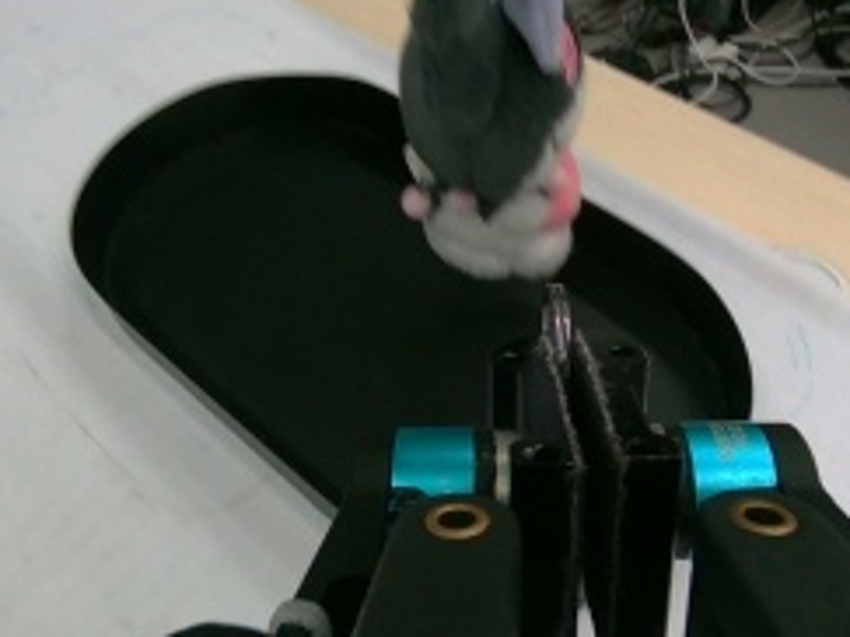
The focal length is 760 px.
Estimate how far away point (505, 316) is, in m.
0.310
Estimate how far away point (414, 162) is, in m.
0.243
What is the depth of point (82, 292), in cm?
33.0
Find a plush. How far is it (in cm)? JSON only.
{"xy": [491, 57], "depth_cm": 18.6}
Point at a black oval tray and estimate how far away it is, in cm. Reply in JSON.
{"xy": [253, 253], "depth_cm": 33.7}
